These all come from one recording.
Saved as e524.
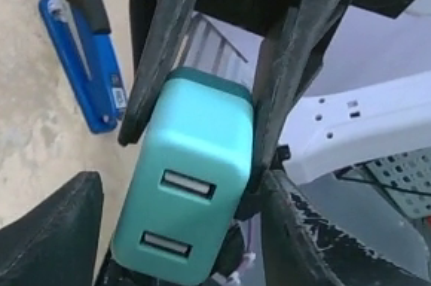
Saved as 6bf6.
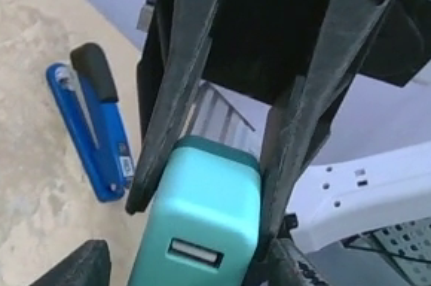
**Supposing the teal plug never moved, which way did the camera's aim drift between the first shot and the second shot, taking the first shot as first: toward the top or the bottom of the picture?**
the top

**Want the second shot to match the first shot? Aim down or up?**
down

